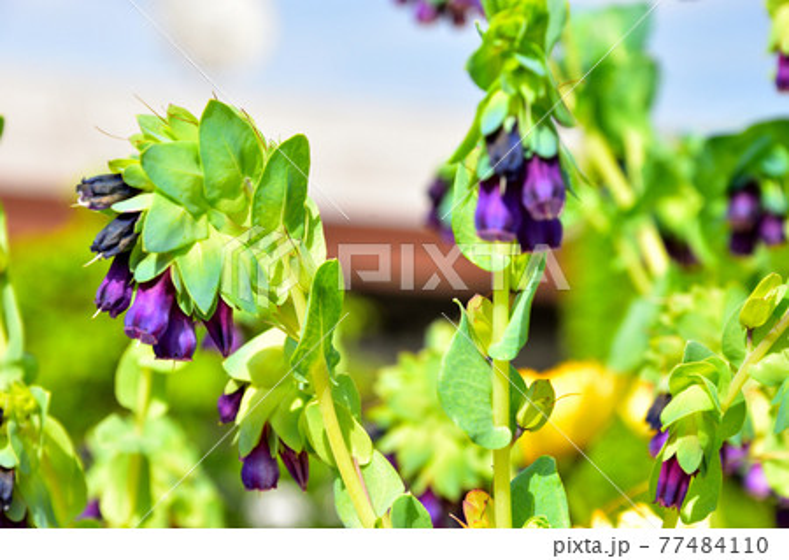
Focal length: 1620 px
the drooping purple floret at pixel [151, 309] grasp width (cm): 1.0
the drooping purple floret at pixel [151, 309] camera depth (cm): 41.6
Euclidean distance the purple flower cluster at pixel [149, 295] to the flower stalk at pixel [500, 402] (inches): 3.8
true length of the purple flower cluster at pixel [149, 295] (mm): 53
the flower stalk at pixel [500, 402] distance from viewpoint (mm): 435
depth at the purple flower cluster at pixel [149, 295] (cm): 41.7
